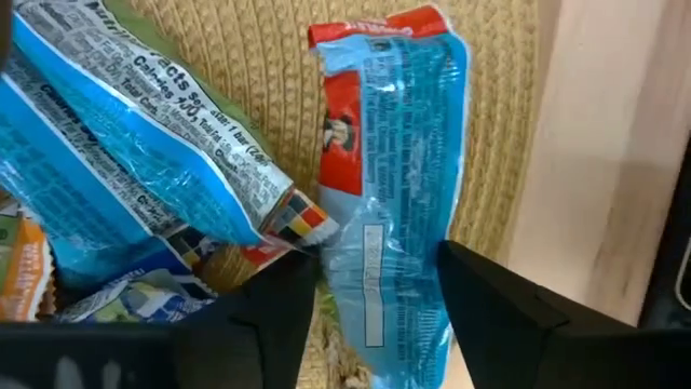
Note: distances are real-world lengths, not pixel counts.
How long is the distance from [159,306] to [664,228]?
0.496ft

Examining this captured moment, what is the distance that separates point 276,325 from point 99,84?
2.47 inches

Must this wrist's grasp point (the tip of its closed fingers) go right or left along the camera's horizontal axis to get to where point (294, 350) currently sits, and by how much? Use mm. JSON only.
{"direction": "left", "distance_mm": 22}

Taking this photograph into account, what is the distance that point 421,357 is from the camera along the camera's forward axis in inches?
3.79

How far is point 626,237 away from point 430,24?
9.4cm

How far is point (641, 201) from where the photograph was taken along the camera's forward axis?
111 millimetres

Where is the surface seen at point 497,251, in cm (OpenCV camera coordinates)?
(4.8, 1.7, 11.2)

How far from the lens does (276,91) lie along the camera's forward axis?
97 millimetres

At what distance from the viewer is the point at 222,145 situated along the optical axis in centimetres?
7.7

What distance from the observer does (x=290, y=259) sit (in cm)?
8.8

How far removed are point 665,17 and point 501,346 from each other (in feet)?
0.353

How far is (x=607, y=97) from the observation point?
10.5 centimetres

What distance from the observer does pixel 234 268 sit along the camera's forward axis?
0.089 m

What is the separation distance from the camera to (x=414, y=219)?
9.0cm

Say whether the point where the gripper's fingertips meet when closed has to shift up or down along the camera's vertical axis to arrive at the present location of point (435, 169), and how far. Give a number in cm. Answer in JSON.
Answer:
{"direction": "up", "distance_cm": 2.6}

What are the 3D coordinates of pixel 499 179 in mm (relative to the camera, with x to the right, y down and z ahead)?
(47, -6, 108)

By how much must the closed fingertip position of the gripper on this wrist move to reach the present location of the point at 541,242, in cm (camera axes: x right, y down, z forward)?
(5.3, -0.5, 0.3)

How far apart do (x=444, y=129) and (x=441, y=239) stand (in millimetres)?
29

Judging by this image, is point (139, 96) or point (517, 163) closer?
point (139, 96)

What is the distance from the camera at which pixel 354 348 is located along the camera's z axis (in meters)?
0.097

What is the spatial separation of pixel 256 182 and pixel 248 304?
0.027 meters

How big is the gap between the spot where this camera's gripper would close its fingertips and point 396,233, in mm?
22

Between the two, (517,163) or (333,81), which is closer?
(333,81)

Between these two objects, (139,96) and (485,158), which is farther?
(485,158)

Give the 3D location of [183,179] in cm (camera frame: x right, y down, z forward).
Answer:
(-3.7, -0.4, 7.9)
